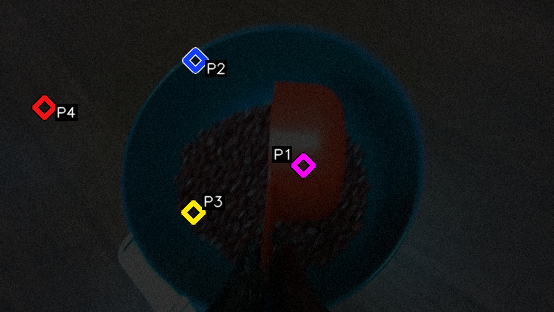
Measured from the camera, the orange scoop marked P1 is 4 inches away.
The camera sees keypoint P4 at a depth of 13 inches.
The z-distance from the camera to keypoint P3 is 7 inches.
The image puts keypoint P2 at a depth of 7 inches.
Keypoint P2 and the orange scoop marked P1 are 5 inches apart.
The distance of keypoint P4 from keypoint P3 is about 11 inches.
